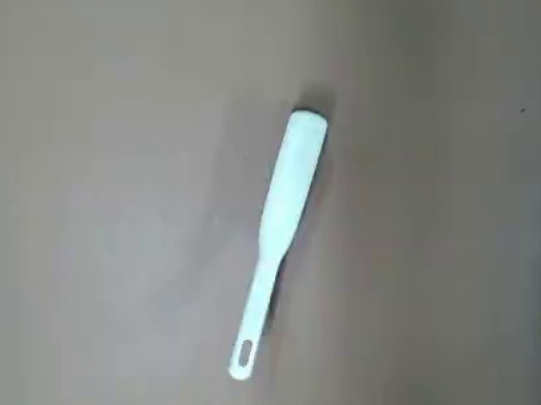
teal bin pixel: not in this picture
